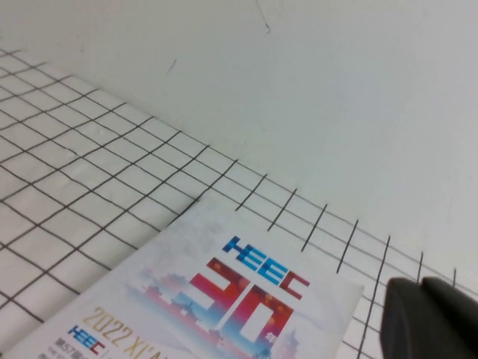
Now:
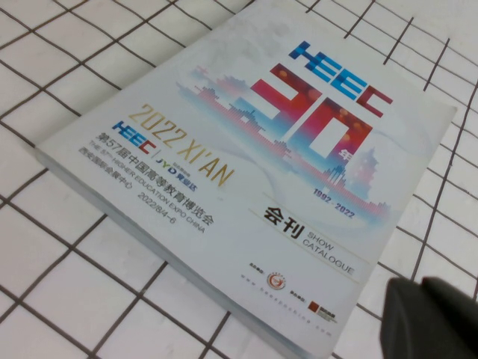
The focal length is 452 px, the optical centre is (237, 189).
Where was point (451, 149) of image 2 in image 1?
[364, 322]
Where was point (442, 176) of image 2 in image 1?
[357, 349]
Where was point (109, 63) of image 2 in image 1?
[70, 269]
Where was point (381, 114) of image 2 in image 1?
[300, 297]
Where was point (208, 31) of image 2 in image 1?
[156, 232]
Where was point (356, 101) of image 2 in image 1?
[279, 286]
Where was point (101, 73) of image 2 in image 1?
[63, 280]
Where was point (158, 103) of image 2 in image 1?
[109, 305]
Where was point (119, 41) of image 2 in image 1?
[79, 249]
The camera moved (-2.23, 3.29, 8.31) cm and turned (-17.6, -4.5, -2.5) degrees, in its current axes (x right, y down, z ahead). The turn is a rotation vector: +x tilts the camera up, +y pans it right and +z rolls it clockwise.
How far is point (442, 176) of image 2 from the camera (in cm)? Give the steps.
In image 1: (357, 349)
Lens distortion: small
Without the rotation = (357, 349) rotated by (17.6, 4.5, 2.5) degrees = (384, 211)
Shift in x = 384 - 442 = -58 px
Pixels from centre = 384 - 237 = 147 px
Depth = (focal length * move right - pixels from centre * move ahead) / shift = (452 * (-2.23) - 147 * 8.31) / (-58) = (-1007.96 - 1221.57) / (-58) = -2229.53 / (-58) = 38.4 cm
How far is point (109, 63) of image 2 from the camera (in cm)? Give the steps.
In image 1: (70, 269)
Lens distortion: small
Without the rotation = (70, 269) rotated by (17.6, 4.5, 2.5) degrees = (110, 122)
Shift in y = 122 - 63 = 59 px
Pixels from centre = 122 - 189 = -67 px
Depth = (focal length * move down - pixels from centre * move ahead) / shift = (452 * 3.29 - (-67) * 8.31) / 59 = (1487.08 - (-556.77)) / 59 = 2043.85 / 59 = 34.6 cm
